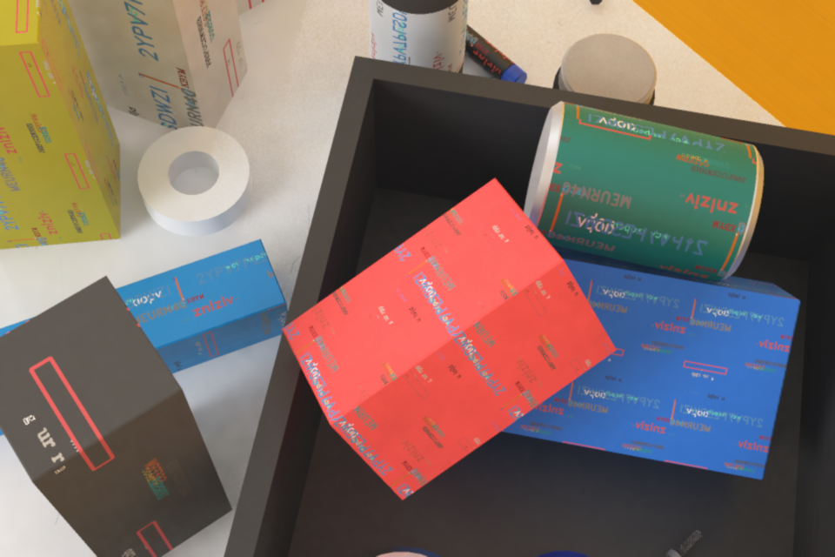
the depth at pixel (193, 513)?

0.662 m.

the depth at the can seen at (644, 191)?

0.616 m.

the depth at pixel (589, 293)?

0.644 m.

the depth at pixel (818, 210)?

0.717 m.

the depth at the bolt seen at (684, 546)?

0.683 m.

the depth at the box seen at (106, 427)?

0.523 m.

